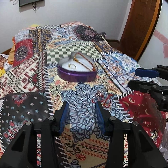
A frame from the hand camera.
Q: depth from camera for the purple heart-shaped tin near (76,77)
(Unit: m)
A: 0.179 m
Q: Find the depth of the patchwork bedspread near (21,84). (Unit: m)
A: 0.170 m
Q: Find the distance between the point at (101,145) and the camera. (Unit: m)
A: 0.100 m
Q: I want the one farther from the camera, the point at (48,57) or the point at (54,130).
A: the point at (48,57)
Q: The point at (129,54) from the patchwork bedspread near (21,84), distance? (Unit: m)
A: 2.107 m
Q: Which is closer: the point at (129,54), the point at (88,68)?
A: the point at (88,68)
